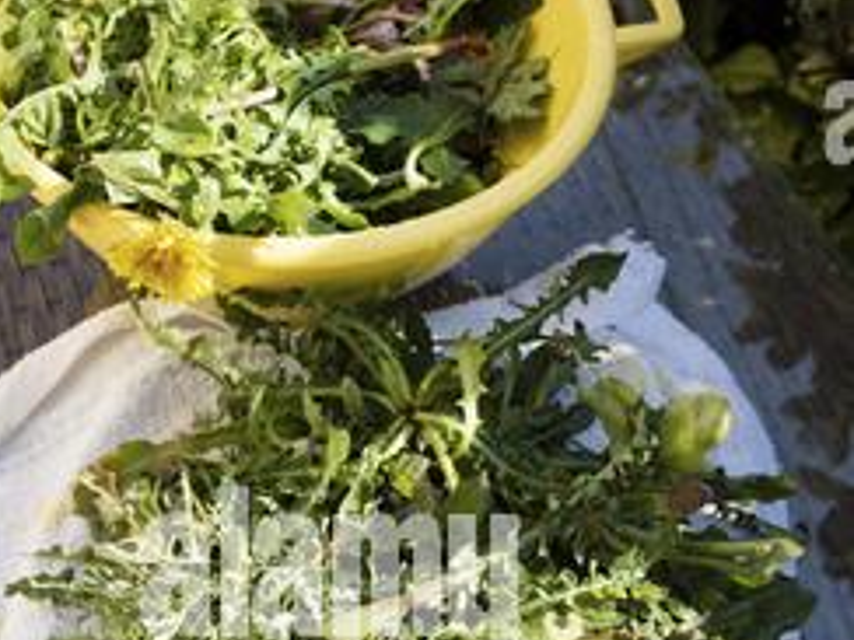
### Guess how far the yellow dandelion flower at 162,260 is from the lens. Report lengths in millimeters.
Maybe 1006 mm.

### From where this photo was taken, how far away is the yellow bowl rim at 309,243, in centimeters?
Maybe 102.6 cm.

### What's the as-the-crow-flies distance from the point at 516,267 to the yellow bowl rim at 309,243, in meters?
About 0.222 m apart.

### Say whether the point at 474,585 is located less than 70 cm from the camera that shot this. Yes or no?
No

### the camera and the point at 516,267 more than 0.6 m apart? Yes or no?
Yes

